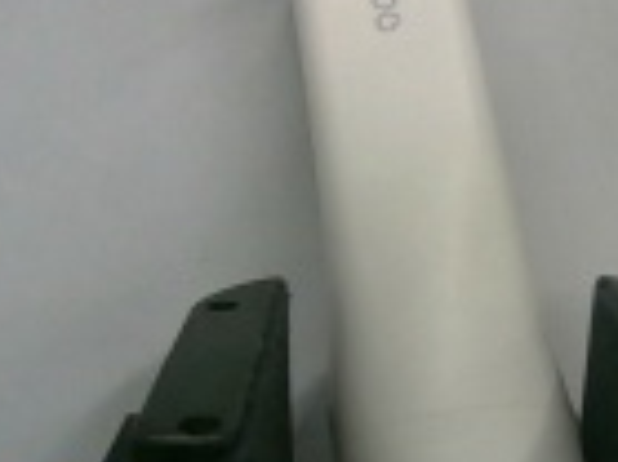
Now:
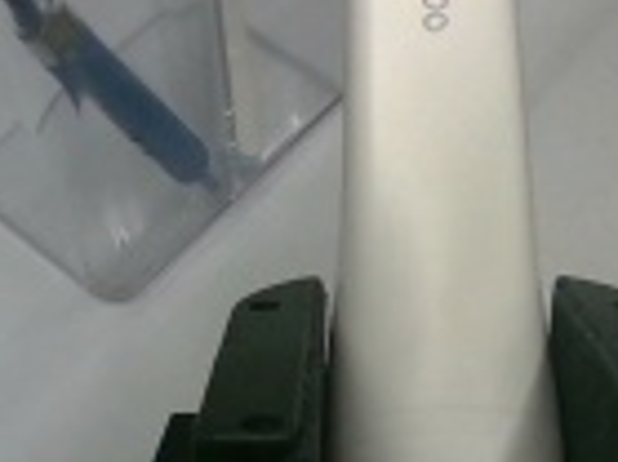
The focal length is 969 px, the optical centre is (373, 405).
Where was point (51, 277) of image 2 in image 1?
out of view
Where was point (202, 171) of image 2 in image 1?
out of view
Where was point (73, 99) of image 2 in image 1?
out of view
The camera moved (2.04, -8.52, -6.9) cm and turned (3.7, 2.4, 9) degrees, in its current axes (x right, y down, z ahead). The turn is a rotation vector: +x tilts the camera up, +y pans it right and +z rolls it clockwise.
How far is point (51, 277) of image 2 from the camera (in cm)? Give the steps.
Match in image 1: out of view, so can't triangulate
Depth by eye: about 23.4 cm
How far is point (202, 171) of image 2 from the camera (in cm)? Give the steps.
Match in image 1: out of view, so can't triangulate
Depth by eye: about 22.1 cm
